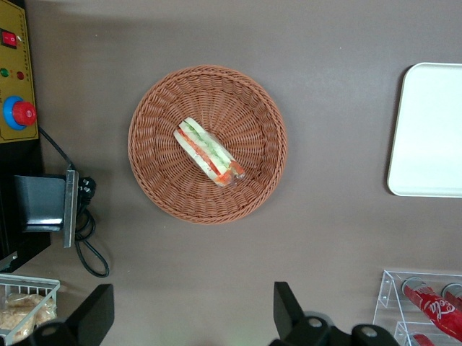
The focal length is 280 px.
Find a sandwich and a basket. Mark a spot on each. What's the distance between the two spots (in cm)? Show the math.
Sandwich: pixel (208, 152), depth ≈ 46.9 cm
Basket: pixel (165, 180), depth ≈ 56.2 cm
Gap in the image plane ≈ 10.6 cm
Depth gap = 56.2 - 46.9 = 9.3 cm
Total distance = sqrt(gap in the image plane^2 + depth gap^2) = sqrt(10.6^2 + 9.3^2) = 14.1 cm
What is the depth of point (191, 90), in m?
0.53
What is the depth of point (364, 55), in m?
0.54
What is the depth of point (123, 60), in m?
0.53
